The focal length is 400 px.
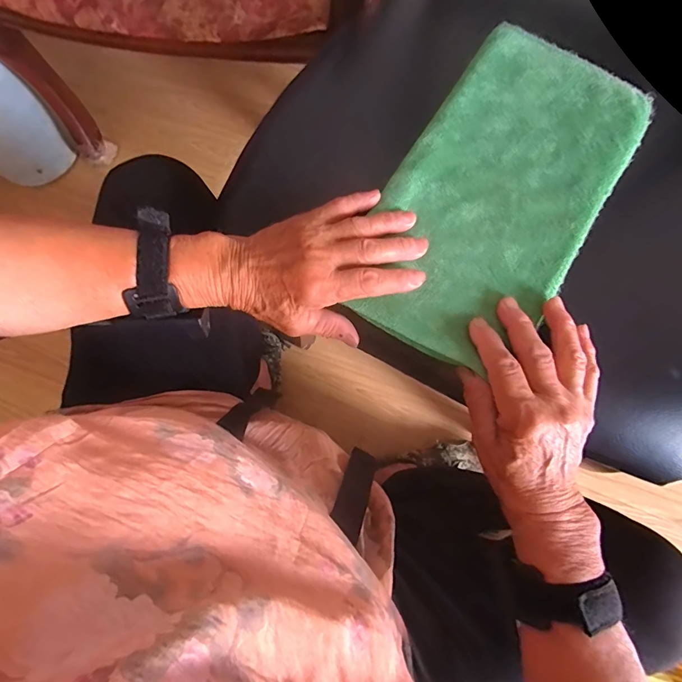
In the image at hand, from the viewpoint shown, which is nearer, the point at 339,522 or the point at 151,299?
the point at 151,299

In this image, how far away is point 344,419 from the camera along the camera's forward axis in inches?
32.24

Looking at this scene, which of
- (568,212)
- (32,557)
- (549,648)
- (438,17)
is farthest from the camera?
(438,17)

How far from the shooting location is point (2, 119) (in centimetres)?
78.2

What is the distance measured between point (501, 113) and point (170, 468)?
387mm

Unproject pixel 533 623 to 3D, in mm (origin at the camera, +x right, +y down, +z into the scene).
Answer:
(128, 188, 266)

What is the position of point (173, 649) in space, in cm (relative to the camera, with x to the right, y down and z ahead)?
(-6.1, 11.2, 14.5)

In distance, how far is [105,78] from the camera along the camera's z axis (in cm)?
106.8

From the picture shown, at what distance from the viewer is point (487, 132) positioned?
1.152ft

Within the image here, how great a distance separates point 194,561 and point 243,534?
1.25 inches

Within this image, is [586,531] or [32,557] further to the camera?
[586,531]

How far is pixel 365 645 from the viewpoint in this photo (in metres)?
0.214

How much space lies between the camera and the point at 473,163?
34.4 cm

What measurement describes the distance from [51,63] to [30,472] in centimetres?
126.9

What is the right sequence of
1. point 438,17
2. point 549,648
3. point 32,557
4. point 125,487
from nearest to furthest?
point 32,557 < point 125,487 < point 549,648 < point 438,17

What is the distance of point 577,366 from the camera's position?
0.281 metres

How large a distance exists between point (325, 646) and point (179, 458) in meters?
0.128

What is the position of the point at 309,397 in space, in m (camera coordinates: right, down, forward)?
(-0.065, 0.117, 0.823)

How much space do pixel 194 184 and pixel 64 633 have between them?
1.397ft

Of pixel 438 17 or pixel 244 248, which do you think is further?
pixel 438 17

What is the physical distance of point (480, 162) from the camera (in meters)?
0.345

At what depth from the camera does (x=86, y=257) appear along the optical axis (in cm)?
26.8

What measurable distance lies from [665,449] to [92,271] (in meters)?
0.445
